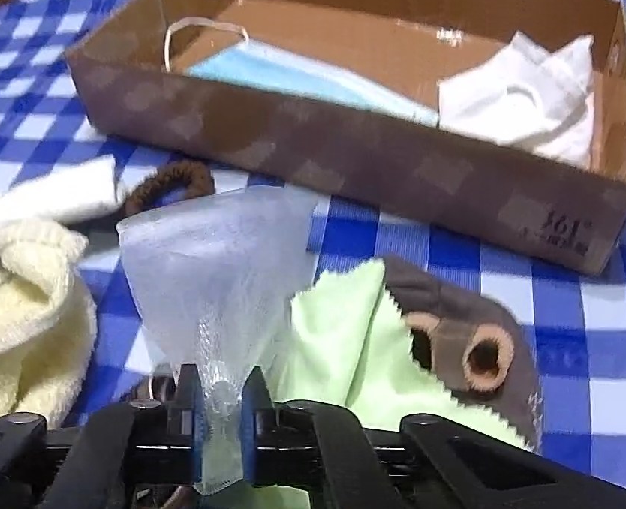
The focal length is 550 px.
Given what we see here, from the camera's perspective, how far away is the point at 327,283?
216 mm

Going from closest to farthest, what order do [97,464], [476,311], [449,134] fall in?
[97,464], [476,311], [449,134]

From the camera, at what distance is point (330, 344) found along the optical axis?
0.646 ft

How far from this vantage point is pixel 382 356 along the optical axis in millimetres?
197

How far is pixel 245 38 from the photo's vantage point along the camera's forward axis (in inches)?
16.80

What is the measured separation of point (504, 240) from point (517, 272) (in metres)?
0.018

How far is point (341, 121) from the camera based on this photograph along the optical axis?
271 millimetres

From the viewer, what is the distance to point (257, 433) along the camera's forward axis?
0.300ft

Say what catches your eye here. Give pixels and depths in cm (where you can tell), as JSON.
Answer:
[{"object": "light green cloth", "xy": [334, 334], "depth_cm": 19.9}, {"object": "sheer white mesh cloth", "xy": [221, 266]}, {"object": "cardboard box", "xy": [334, 153], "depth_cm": 29.0}, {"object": "blue face mask", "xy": [311, 85]}]

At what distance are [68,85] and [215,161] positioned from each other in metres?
0.177

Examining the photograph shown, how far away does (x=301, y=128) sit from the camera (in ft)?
0.935

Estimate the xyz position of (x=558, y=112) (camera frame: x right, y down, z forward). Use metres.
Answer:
(0.151, -0.083, 0.309)

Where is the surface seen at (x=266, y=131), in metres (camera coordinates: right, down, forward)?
(-0.024, -0.066, 0.298)

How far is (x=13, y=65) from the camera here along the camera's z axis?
454mm

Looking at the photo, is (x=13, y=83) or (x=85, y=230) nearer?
(x=85, y=230)

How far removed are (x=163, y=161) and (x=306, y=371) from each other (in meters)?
0.205

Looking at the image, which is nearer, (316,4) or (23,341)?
(23,341)

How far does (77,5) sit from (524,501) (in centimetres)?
58.4
